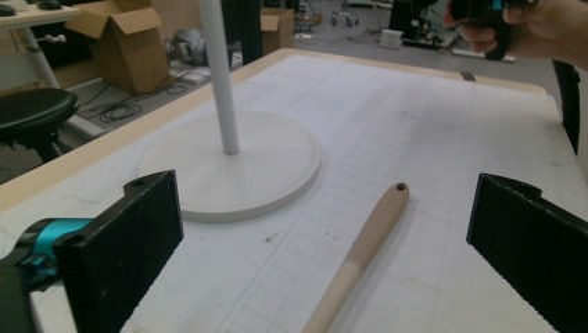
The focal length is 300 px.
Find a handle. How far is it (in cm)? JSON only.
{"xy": [388, 208], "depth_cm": 27.2}
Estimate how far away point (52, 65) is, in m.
2.008
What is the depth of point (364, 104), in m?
0.486
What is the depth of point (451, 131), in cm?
41.5
